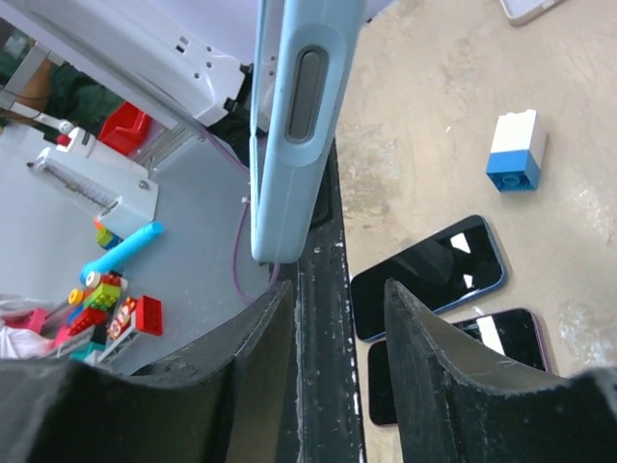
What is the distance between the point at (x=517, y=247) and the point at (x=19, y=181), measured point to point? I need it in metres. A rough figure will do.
Around 2.96 m.
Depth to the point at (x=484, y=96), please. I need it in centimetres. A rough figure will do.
Around 41 cm.
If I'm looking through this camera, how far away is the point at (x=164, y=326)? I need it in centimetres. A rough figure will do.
Around 63 cm.
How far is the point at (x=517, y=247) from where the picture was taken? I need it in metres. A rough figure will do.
Around 0.32 m.
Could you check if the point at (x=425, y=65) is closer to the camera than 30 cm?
No.
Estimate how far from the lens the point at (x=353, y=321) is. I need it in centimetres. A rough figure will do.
Around 40 cm.
